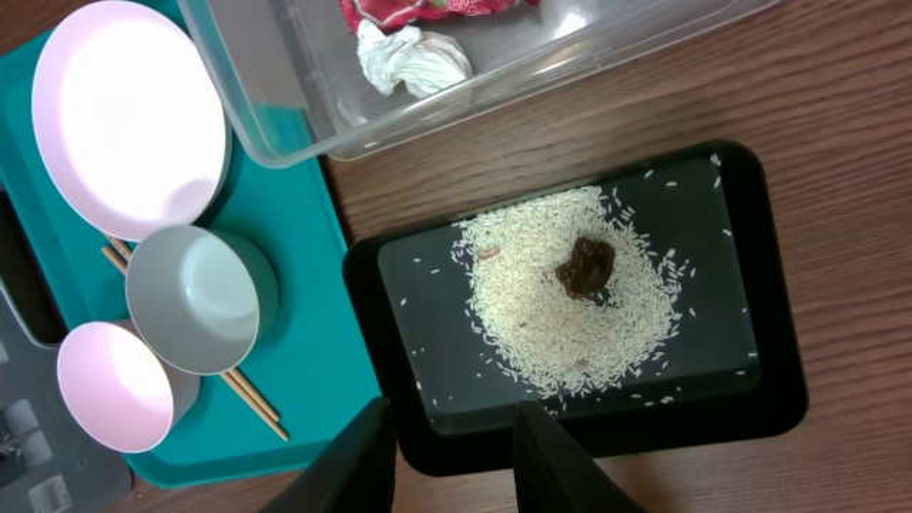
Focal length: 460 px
left/right distance from the fingertips to the rice at [593, 341]
Use centimeters. Leave out the unit. Positive means left. -10.1
how far ahead along the gripper direction is the rice at [593, 341]
Use centimeters. Leave out the unit. 20.6
State the lateral offset of the black tray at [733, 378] with respect to the gripper tips. Use centimeters. Leave out the unit. Positive means left. -19.4
Compute the distance along the gripper's forward axis from the finger tips to the black tray. Use centimeters. Leave out the unit. 18.4
